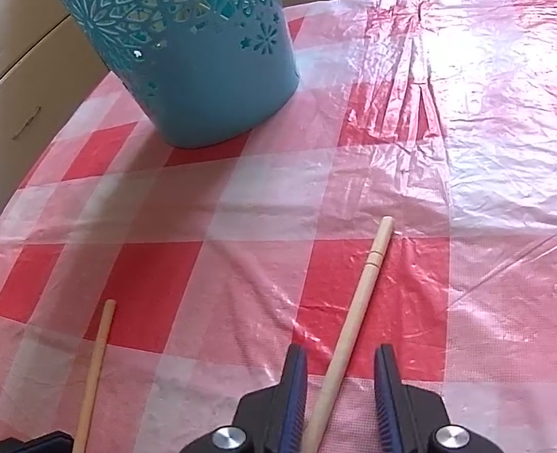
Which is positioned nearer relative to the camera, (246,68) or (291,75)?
(246,68)

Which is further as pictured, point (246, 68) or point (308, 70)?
point (308, 70)

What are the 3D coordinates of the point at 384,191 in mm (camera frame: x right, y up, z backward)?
(45, 15, -175)

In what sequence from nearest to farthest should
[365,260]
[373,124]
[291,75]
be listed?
[365,260], [373,124], [291,75]

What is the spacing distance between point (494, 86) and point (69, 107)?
1.43 meters

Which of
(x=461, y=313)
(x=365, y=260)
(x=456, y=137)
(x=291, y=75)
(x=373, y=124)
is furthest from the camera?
(x=291, y=75)

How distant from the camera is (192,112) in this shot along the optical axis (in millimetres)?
229

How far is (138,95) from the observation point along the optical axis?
0.761 ft

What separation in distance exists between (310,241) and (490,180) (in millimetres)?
80

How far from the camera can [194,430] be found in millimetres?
136

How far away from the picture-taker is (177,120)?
23.7cm

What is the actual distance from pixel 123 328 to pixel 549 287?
0.588ft

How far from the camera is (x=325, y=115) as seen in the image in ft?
0.74

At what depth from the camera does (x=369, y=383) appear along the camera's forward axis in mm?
127

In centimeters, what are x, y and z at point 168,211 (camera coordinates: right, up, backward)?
(-6.0, 0.8, -22.3)

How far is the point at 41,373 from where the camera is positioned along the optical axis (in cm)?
18.5

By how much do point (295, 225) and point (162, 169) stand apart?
111 mm

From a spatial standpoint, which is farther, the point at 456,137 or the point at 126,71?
the point at 126,71

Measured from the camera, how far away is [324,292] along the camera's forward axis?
0.16 m

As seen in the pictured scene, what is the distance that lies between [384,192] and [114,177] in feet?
0.60

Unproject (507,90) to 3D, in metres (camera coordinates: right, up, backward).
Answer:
(0.117, 0.074, -0.188)

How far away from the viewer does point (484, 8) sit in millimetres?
247

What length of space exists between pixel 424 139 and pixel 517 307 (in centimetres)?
9.5
